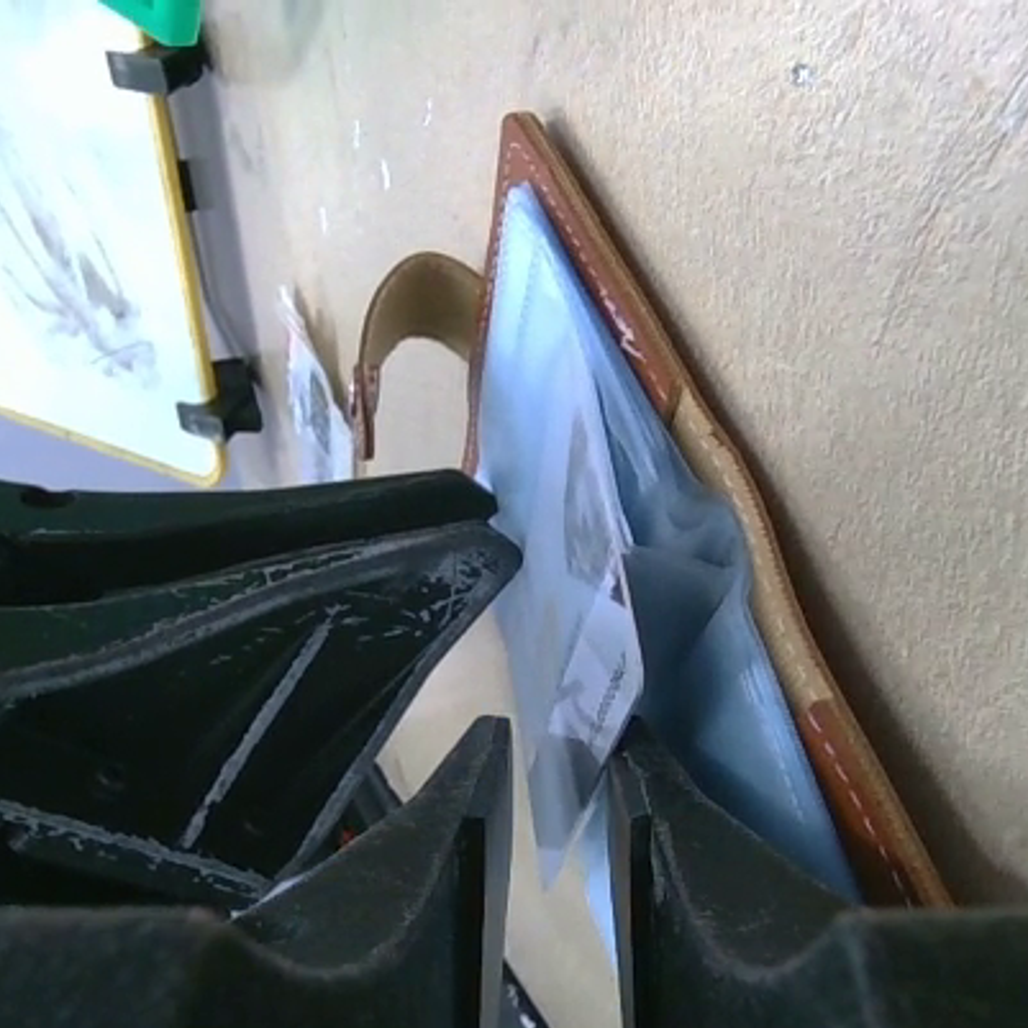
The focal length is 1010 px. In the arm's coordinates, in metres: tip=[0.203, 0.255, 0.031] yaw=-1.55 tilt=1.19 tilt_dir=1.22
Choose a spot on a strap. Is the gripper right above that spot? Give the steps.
Strap: at (426, 296)
Going straight down, the gripper lands at: (592, 726)
Error right in the picture ≈ -0.076 m
Error up in the picture ≈ 0.047 m
Picture right, in the arm's axes = (cos(yaw), sin(yaw)) = (cos(-1.55), sin(-1.55)) = (0.021, -1.000)
Picture up, in the arm's axes = (-sin(yaw), cos(yaw)) = (1.000, 0.021)
Move = error right × picture right + error up × picture up = -0.076 × (0.021, -1.000) + 0.047 × (1.000, 0.021) = (0.045, 0.077) m
Target = tip + move = (0.203, 0.255) + (0.045, 0.077) = (0.248, 0.332) m
Distance to move = √(0.045² + 0.077²) = 0.089 m
Lined up (within 0.02 m)? 0.089 ≥ 0.02, so no
